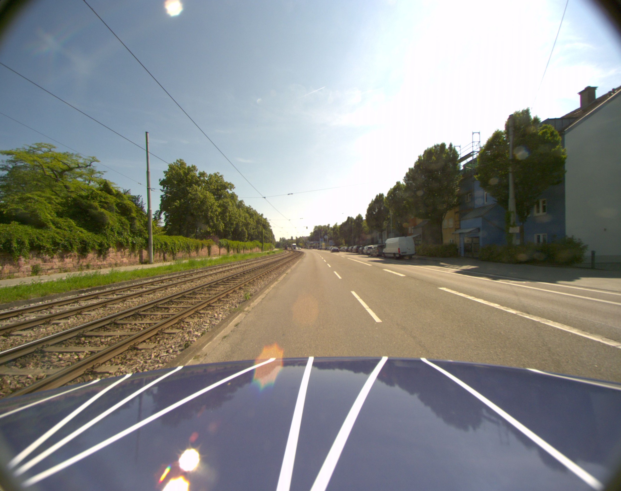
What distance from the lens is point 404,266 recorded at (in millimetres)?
16897

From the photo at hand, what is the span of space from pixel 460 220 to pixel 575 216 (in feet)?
37.9

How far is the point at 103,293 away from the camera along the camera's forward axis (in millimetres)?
8588

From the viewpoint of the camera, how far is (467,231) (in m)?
20.5

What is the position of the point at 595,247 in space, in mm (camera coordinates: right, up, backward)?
(20070, 65, -15396)

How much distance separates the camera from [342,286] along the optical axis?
8784 millimetres

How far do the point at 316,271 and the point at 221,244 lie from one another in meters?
27.0

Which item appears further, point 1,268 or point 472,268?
point 472,268

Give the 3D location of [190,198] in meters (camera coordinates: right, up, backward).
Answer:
(-19.00, 7.76, -34.11)

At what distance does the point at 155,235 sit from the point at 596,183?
1440 inches

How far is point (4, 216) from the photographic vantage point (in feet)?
35.3

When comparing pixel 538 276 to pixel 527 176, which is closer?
pixel 538 276

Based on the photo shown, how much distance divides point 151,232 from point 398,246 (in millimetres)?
26648

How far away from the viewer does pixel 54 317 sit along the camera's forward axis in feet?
19.3

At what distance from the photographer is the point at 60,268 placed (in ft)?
41.3

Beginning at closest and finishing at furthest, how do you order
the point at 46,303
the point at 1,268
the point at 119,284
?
the point at 46,303, the point at 119,284, the point at 1,268

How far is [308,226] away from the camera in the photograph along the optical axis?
47139mm

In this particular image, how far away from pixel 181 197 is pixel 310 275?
3200cm

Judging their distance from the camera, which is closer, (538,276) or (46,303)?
(46,303)

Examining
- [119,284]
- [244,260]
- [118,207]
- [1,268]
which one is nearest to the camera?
[119,284]

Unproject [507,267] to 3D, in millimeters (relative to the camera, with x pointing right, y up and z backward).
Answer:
(13296, -1332, -14819)

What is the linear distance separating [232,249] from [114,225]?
90.9 ft

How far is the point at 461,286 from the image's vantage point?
8.32 meters
